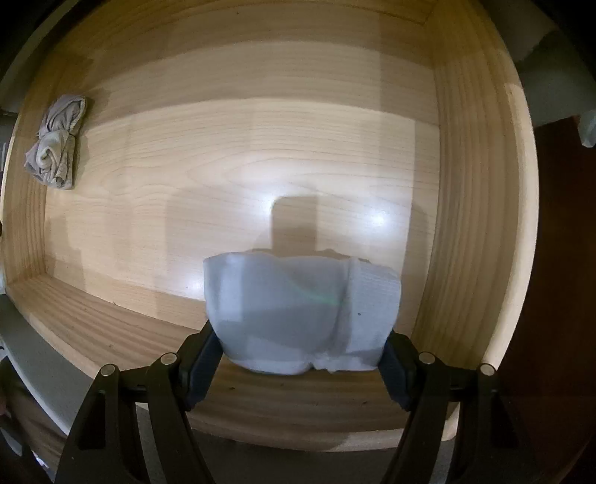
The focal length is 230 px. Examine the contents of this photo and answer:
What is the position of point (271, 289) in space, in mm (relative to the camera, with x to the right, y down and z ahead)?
(-9, 12, 73)

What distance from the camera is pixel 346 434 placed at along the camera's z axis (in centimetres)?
6.5

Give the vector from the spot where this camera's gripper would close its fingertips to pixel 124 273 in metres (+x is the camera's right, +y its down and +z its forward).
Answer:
(-0.133, -0.021, 0.006)

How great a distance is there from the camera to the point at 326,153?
11.3 centimetres

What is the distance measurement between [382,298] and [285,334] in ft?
0.115

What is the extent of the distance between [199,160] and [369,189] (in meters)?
0.097

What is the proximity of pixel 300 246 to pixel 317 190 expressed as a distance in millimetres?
31

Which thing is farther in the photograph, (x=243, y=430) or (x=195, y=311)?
(x=195, y=311)

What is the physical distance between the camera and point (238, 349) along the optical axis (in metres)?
0.077

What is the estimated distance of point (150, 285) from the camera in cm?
13.5

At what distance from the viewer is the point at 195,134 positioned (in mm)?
114

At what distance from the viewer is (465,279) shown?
80 mm

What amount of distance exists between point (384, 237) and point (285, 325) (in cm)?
7.0

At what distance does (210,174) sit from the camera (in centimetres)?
11.8

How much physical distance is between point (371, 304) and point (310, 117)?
99 mm

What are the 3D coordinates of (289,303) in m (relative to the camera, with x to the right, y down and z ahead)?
(-0.003, 0.017, 0.073)

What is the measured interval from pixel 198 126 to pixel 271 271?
104mm

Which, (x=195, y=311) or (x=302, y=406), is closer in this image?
(x=302, y=406)

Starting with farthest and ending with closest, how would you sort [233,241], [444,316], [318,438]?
[233,241]
[444,316]
[318,438]

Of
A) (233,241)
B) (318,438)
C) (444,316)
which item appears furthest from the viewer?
(233,241)

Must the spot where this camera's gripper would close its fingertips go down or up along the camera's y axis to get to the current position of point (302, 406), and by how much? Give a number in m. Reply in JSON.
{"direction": "down", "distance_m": 0.026}

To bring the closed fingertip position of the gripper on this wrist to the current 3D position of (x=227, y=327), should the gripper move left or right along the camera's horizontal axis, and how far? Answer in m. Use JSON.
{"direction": "left", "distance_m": 0.026}

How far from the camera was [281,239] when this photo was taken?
12.3 centimetres

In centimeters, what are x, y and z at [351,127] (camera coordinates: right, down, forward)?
(2.9, -6.8, 10.9)

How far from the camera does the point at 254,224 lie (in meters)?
0.122

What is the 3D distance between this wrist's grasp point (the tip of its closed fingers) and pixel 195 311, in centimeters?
6.7
